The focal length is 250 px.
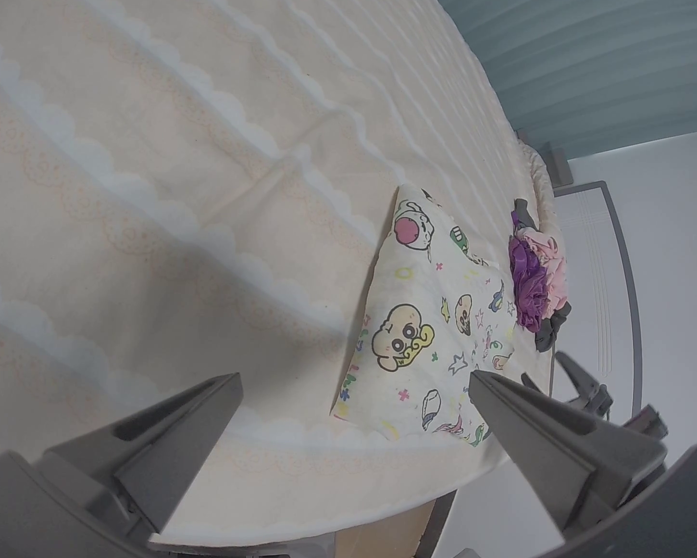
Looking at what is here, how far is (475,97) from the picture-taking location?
0.539 meters

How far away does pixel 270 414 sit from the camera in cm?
12.9

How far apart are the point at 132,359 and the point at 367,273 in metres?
0.154

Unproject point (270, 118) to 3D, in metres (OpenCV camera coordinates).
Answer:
(-0.053, -0.105, 0.141)

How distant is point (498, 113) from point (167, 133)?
1.099 metres

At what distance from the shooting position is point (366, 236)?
192 millimetres

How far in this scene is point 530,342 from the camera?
0.644 m

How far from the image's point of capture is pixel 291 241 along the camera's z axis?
147 millimetres

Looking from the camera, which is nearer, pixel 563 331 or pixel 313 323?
pixel 313 323

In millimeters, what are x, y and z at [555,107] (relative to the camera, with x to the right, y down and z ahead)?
(1274, -1019, 1019)

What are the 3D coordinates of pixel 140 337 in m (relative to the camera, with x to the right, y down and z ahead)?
(-0.091, 0.027, 0.090)

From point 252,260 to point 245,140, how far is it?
2.90 inches

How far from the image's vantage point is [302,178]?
155 millimetres

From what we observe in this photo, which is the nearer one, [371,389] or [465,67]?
[371,389]

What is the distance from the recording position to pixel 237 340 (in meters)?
0.121

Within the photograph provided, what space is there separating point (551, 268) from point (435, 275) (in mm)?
600

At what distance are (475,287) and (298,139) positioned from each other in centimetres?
21.1

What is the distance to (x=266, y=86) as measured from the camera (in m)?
0.139

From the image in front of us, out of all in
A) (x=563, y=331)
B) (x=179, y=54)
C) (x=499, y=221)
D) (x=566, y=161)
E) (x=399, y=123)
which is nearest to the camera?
(x=179, y=54)

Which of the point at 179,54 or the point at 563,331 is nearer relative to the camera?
the point at 179,54

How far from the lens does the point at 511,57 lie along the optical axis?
851mm

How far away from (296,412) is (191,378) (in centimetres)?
6.5

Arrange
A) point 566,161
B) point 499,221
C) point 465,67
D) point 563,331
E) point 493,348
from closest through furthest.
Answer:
point 493,348
point 499,221
point 465,67
point 563,331
point 566,161
